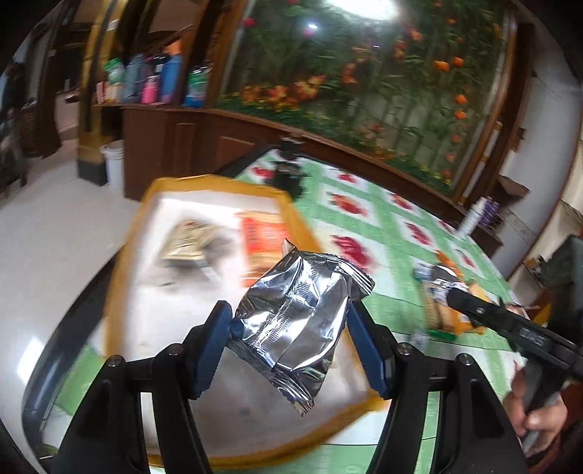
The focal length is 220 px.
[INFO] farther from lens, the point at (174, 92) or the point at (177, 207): The point at (174, 92)
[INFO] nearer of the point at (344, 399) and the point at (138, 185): The point at (344, 399)
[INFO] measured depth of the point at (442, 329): 24 cm
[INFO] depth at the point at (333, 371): 17 cm
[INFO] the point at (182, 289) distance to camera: 19 cm
